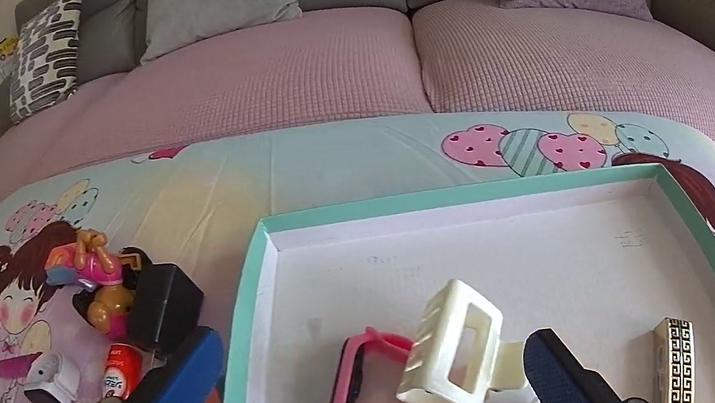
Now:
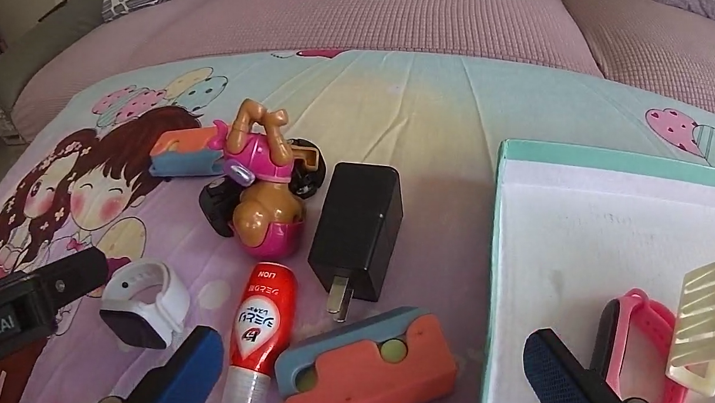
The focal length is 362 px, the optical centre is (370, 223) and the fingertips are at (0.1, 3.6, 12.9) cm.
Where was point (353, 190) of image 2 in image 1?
[150, 285]
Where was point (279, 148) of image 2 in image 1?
[106, 261]
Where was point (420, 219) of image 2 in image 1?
[215, 293]
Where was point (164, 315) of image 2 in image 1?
[62, 389]
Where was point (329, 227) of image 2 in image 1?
[137, 314]
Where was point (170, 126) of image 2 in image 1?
[58, 240]
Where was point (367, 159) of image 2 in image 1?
[182, 252]
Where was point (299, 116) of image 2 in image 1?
[141, 222]
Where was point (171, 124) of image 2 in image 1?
[60, 238]
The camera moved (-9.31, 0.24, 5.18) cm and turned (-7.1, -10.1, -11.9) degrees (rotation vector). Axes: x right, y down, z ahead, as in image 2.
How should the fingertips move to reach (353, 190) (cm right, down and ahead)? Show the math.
Same point in image 1: (150, 285)
Lens distortion: too large to triangulate
Depth ~ 15.7 cm
Right of the camera = (x - centre x) * depth / focal length = (353 - 370) * 15.7 / 362 = -0.7 cm
Down from the camera = (y - centre y) * depth / focal length = (190 - 223) * 15.7 / 362 = -1.4 cm
From the fingertips = (right, down, depth) - fingertips = (-0.7, -1.4, 15.7) - (0.1, 3.6, 12.9) = (-0.8, -5.0, 2.8) cm
Between the fingers? no
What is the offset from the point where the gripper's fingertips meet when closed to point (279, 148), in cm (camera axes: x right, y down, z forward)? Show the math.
Same point in image 1: (106, 261)
Lens distortion: too large to triangulate
Depth ~ 16.5 cm
Right of the camera ~ -4.3 cm
Down from the camera ~ -3.5 cm
From the fingertips = (right, down, depth) - fingertips = (-4.3, -3.5, 16.5) - (0.1, 3.6, 12.9) = (-4.4, -7.1, 3.6) cm
Between the fingers? no
